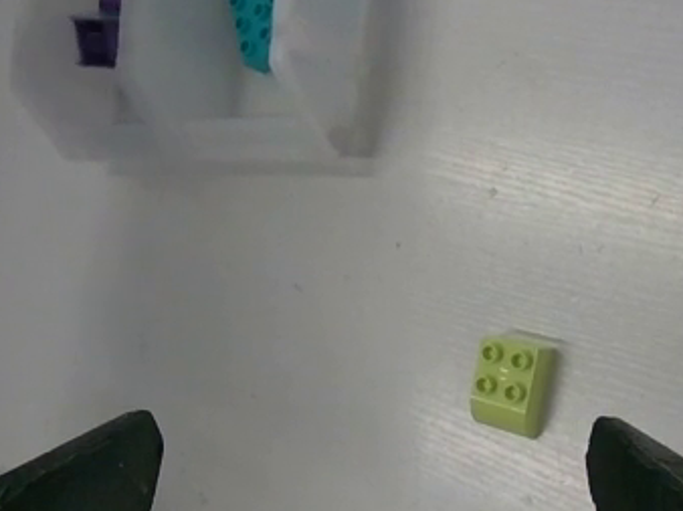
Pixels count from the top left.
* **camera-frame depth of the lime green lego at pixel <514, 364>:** 38.6 cm
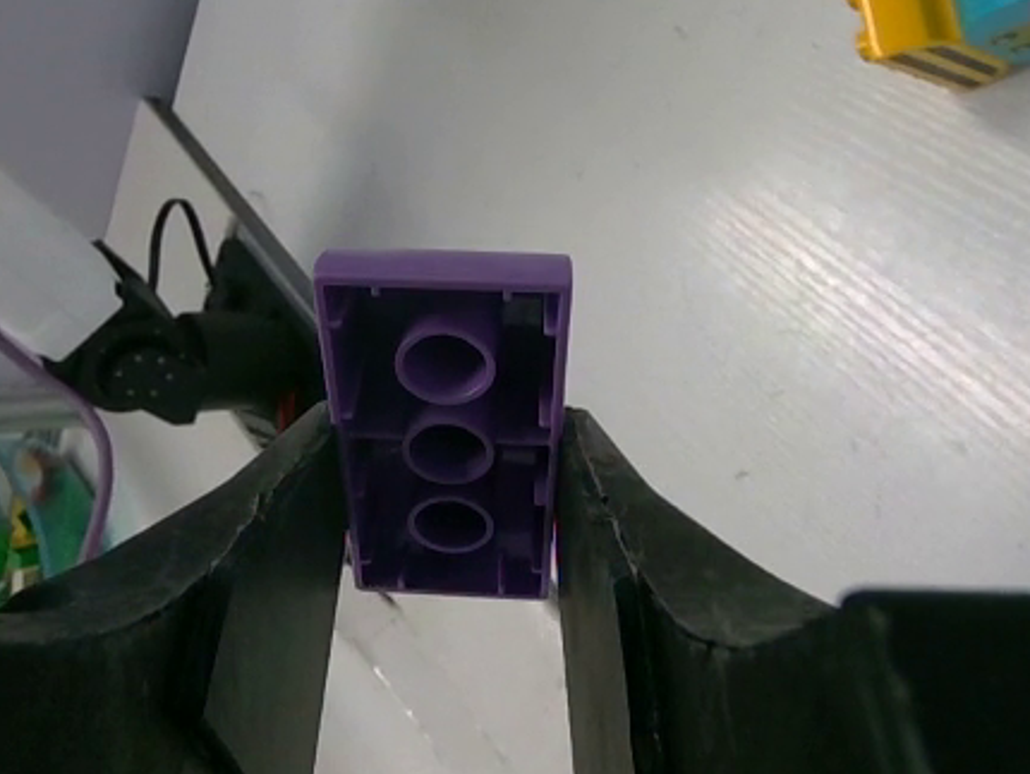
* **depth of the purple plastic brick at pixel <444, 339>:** 12.6 cm
